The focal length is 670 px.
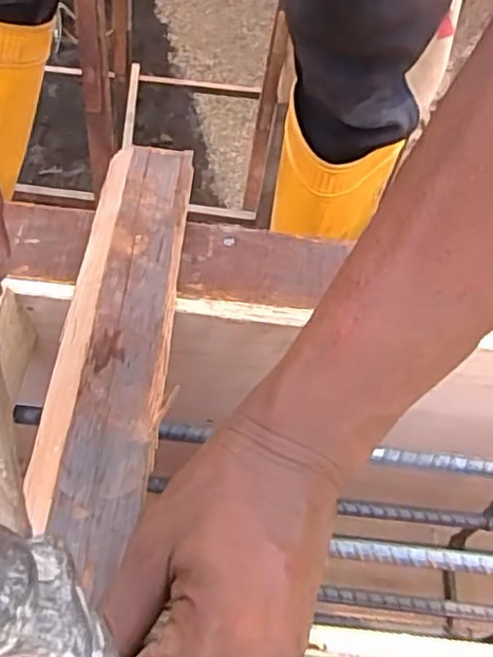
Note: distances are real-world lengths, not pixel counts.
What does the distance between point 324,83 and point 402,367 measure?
1.050ft

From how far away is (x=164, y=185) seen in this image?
403 millimetres

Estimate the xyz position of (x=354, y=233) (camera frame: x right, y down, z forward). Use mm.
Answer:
(102, -93, 642)

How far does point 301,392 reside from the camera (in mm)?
265

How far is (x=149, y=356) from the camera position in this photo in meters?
0.35

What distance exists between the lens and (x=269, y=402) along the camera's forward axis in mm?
271

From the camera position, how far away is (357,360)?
0.25 meters

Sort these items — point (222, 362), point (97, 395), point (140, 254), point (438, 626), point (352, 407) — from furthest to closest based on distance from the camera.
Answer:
point (438, 626), point (222, 362), point (140, 254), point (97, 395), point (352, 407)

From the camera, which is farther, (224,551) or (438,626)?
(438,626)

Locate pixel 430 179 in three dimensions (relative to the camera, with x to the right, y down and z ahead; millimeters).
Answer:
(63, -52, 232)

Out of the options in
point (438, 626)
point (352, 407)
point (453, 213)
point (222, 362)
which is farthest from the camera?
point (438, 626)

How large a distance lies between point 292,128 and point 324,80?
0.07 meters

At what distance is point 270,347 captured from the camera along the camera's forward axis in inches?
16.17

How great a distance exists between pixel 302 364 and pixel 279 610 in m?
0.09

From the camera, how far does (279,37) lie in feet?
7.70

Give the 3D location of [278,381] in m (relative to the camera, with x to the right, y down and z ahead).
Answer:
(0.012, 0.020, 0.271)

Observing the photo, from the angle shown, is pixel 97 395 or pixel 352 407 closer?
pixel 352 407

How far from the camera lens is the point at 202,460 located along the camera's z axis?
27.6 centimetres

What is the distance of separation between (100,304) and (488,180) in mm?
213

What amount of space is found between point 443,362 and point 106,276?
0.19 m

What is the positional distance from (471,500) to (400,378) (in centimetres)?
40.8

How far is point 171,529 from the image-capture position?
26.0cm

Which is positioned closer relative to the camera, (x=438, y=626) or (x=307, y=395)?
(x=307, y=395)
